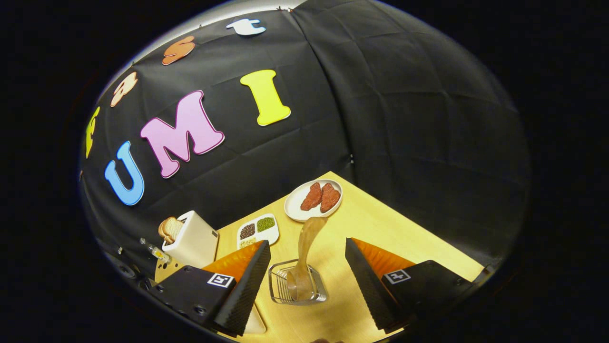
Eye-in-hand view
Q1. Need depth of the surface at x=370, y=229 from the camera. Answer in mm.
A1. approximately 325 mm

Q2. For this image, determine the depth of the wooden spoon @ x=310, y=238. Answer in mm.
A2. approximately 188 mm

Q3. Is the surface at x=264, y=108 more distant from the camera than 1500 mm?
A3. no

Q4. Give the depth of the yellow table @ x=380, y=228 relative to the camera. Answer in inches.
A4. approximately 12.4 in

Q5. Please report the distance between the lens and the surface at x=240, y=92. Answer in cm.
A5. approximately 53.6 cm

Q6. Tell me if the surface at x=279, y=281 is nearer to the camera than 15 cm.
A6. no

